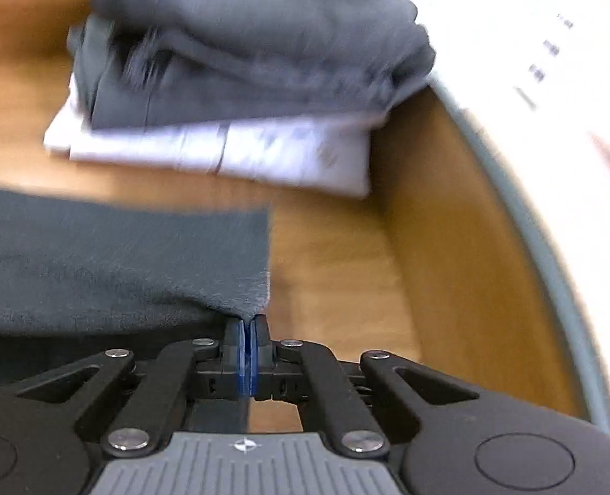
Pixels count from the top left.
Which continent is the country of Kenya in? Kenya is in Africa.
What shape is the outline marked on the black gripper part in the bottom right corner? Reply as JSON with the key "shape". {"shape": "oval"}
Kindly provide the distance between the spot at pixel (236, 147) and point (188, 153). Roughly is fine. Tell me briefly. Best guess: 41mm.
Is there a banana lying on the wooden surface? No, there is no banana on the wooden surface.
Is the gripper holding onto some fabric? Yes, dark fabric.
